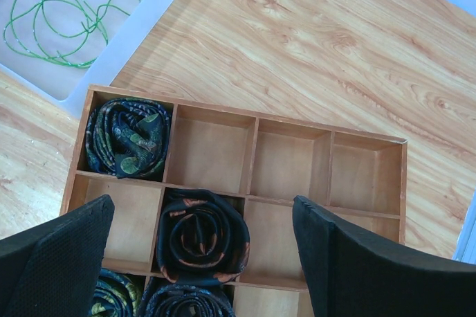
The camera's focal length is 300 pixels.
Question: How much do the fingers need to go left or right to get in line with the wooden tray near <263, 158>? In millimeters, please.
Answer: Right: 62 mm.

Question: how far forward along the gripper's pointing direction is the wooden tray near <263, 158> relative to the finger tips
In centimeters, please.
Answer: Approx. 15.0 cm.

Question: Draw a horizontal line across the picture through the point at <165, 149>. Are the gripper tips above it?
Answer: No.

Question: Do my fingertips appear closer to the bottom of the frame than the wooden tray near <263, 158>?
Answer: Yes.

